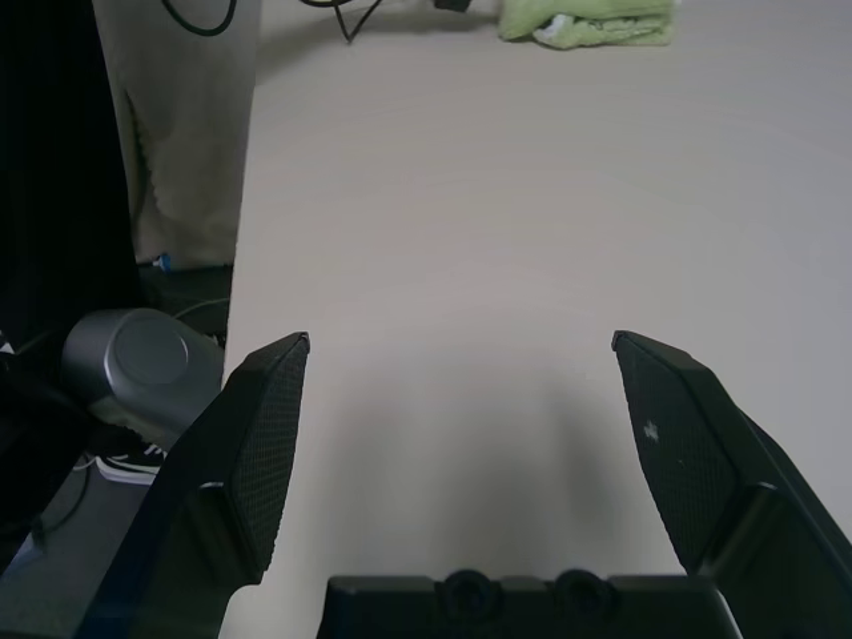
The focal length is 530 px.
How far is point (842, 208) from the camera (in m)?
0.29
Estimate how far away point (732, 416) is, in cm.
8.7
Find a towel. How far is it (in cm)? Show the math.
Position in the image: (557, 23)
Edges: (499, 24), (671, 24)
Size in pixels = 671 − 499 = 172 px
Actual size ≈ 13.8 cm
Depth = focal length × actual size / size in pixels = 530 × 13.8 / 172 = 42.5 cm
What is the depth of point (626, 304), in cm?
24.9
